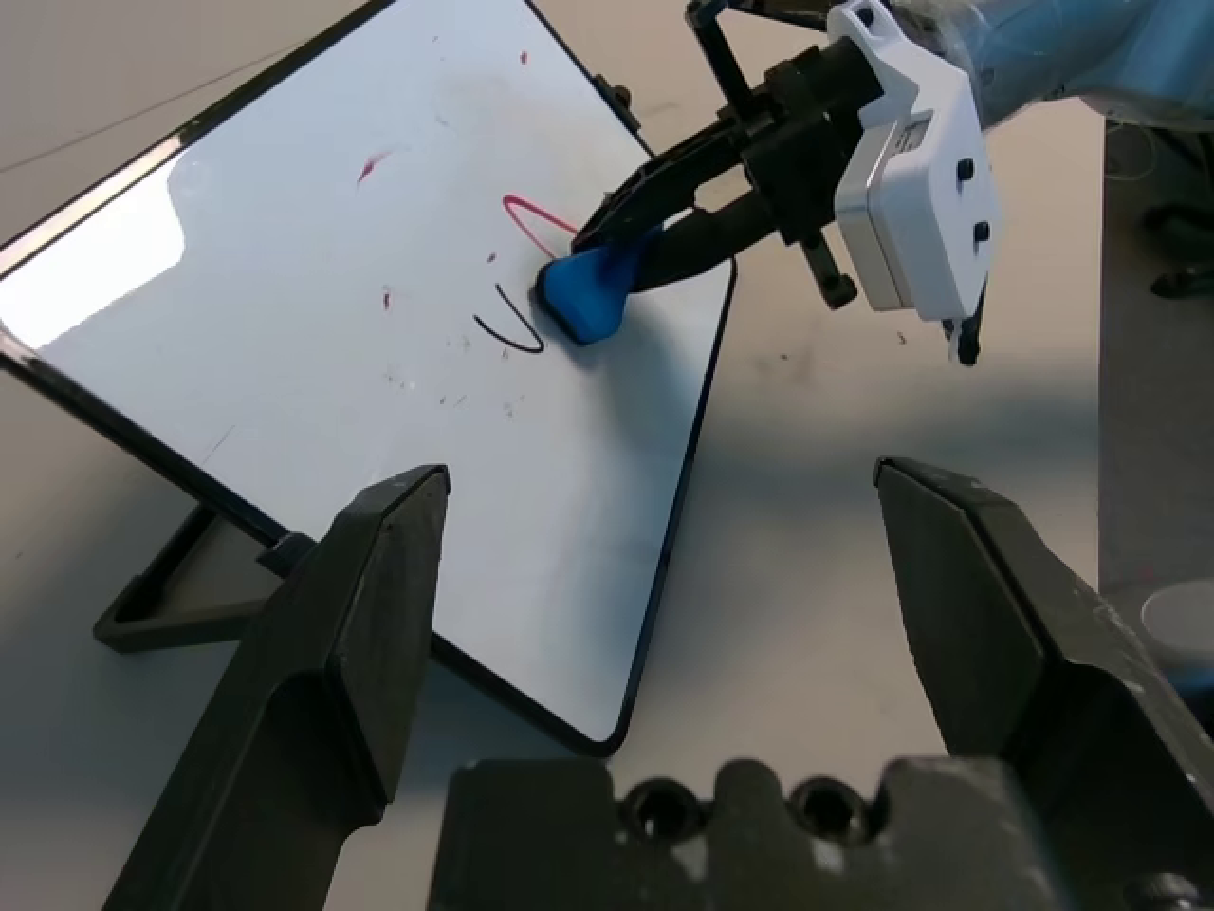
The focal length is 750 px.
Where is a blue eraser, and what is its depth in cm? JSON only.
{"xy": [587, 297], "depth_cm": 27.5}
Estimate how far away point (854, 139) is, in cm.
24.2
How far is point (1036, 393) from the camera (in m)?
0.378
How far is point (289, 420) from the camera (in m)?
0.184
